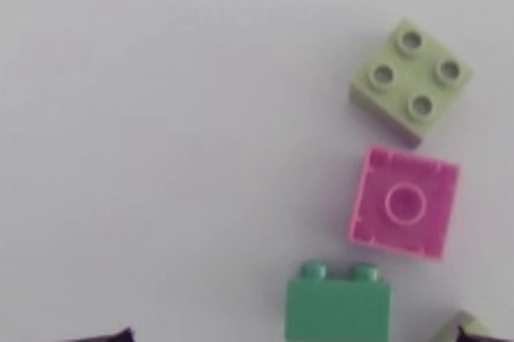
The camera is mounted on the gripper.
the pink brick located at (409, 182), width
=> Roughly 1.2 in.
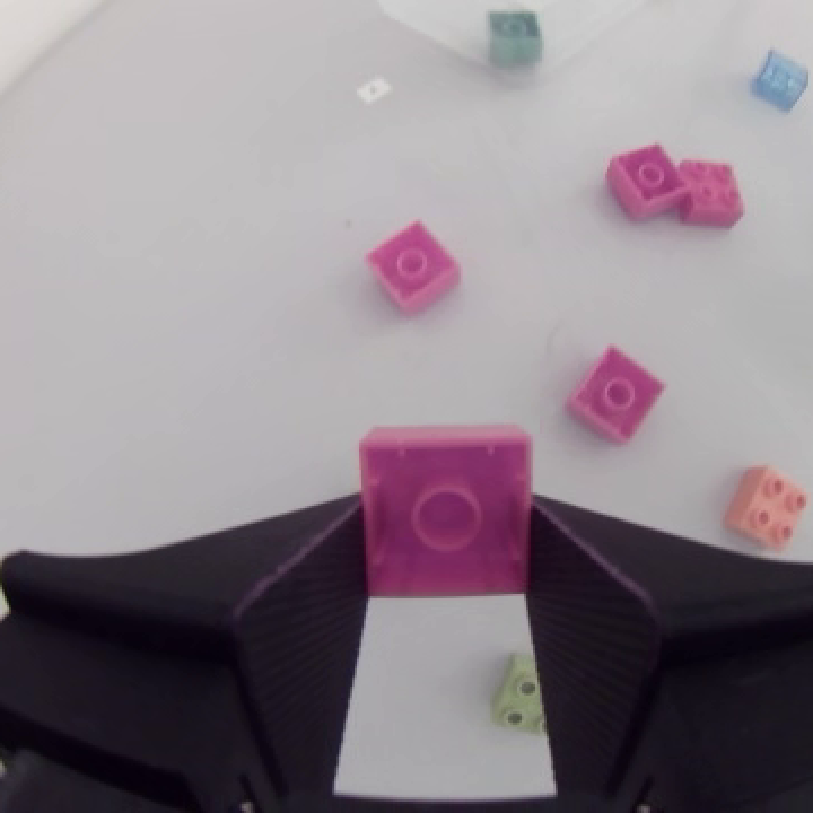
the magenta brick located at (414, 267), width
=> Roughly 1.3 in.
